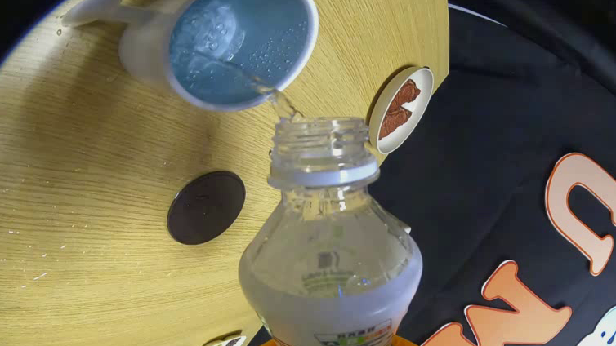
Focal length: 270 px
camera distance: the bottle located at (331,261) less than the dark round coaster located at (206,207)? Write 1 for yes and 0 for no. 1
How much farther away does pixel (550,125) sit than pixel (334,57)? 18.9cm
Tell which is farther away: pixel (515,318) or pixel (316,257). Pixel (515,318)
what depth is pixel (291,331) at 6.8cm
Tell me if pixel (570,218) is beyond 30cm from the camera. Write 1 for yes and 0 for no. 1
